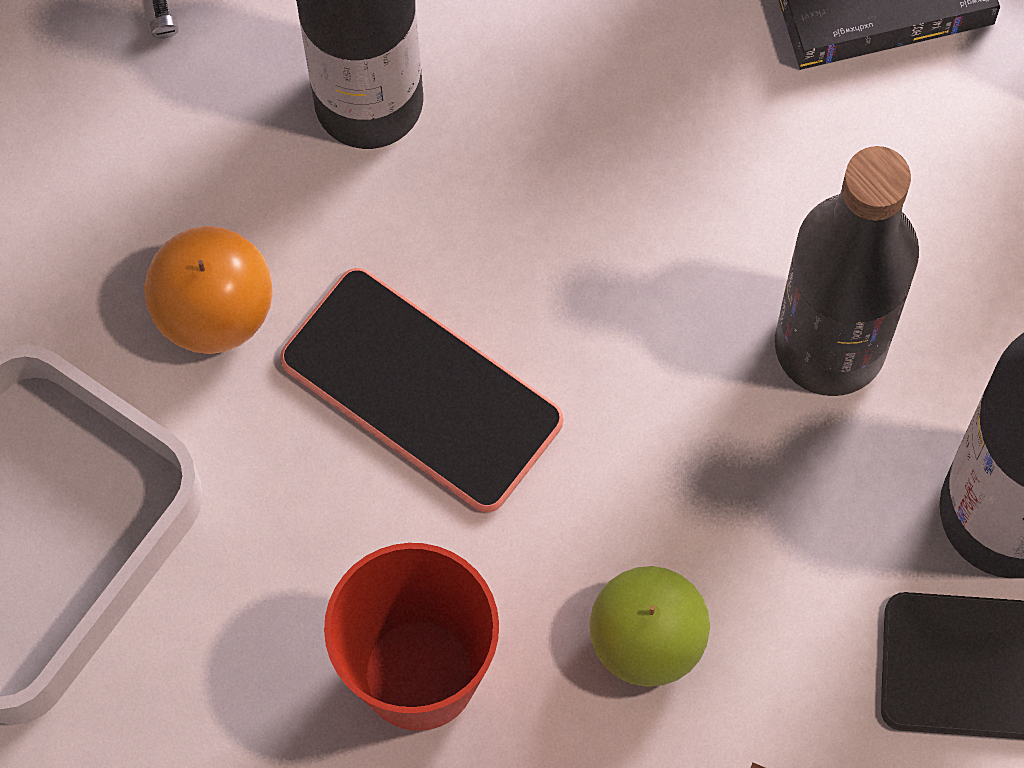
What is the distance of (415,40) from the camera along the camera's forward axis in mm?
1558

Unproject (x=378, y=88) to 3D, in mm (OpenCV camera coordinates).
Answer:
(-69, -153, 1564)

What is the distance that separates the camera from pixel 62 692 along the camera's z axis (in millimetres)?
1538

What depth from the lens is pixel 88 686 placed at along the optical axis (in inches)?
60.76

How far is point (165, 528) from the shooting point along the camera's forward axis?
153.1cm

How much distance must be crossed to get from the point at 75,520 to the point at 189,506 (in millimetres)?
66

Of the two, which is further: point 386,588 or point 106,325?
point 106,325

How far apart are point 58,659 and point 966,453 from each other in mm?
463

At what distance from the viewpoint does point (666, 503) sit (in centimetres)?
157.2

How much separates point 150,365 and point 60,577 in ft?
0.41

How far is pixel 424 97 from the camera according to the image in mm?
1646

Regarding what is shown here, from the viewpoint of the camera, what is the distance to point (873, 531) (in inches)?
61.67

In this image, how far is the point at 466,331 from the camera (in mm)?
1603

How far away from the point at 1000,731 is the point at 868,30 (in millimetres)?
386

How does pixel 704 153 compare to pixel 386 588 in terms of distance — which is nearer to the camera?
pixel 386 588

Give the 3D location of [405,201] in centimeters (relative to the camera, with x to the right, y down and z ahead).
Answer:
(-5.7, -9.9, 162.7)
